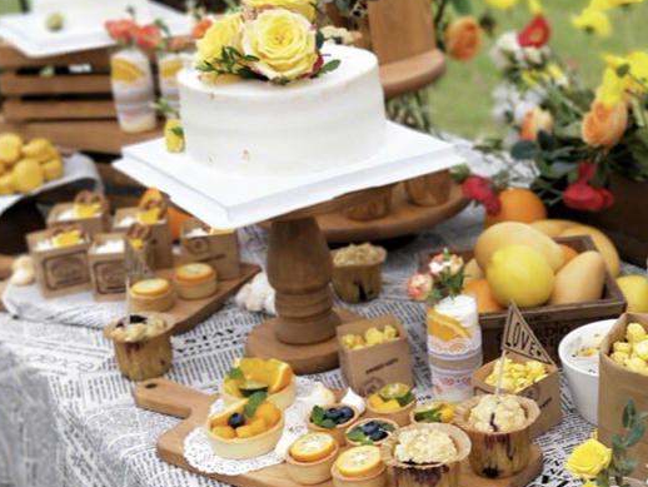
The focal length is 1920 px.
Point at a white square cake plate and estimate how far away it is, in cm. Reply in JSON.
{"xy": [278, 190], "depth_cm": 180.3}
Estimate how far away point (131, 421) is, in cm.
194.2
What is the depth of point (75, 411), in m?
1.980
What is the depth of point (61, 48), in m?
2.457
